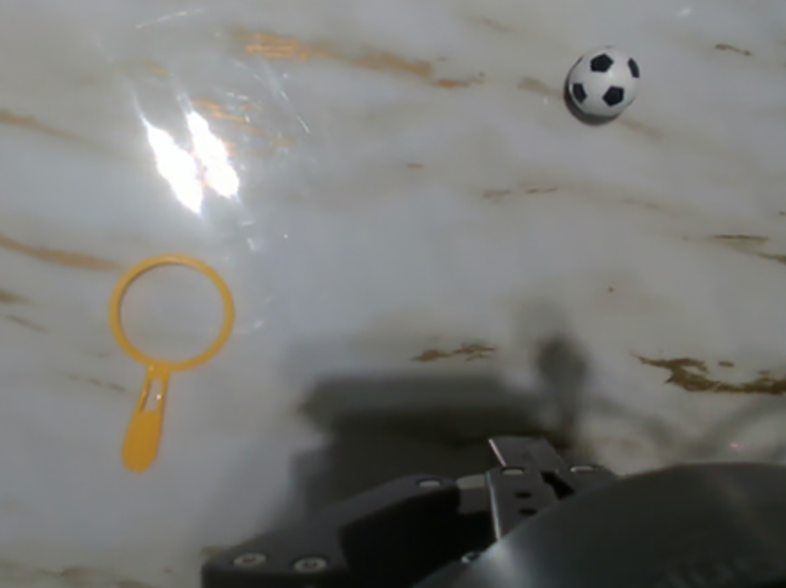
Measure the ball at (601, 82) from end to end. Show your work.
Actual size ≈ 3.5 cm
Edge pixels: (567, 82), (638, 82)
Apparent size = 638 − 567 = 71 px
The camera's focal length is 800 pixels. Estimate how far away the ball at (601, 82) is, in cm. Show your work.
Depth = focal length × actual size / apparent size = 800 × 3.5 / 71 = 39.4 cm
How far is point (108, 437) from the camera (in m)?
0.404
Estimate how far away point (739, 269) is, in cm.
45.0
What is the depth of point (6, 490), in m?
0.398
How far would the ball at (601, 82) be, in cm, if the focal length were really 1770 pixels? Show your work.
Depth = focal length × actual size / apparent size = 1770 × 3.5 / 71 = 87.3 cm
